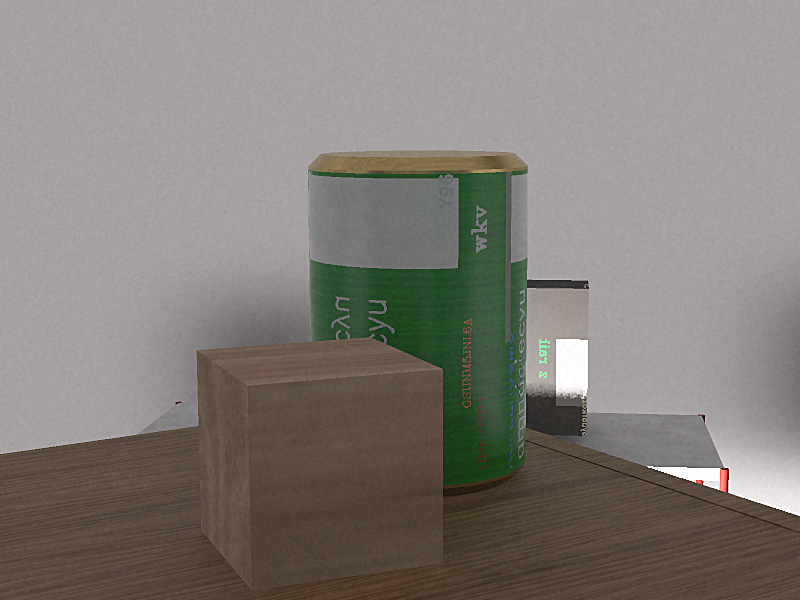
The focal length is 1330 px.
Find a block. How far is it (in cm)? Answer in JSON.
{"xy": [320, 459], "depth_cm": 35.0}
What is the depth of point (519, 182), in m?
0.43
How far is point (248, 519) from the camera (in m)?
0.35
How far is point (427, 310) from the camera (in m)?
0.42
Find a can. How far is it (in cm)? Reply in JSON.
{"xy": [432, 285], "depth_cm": 41.6}
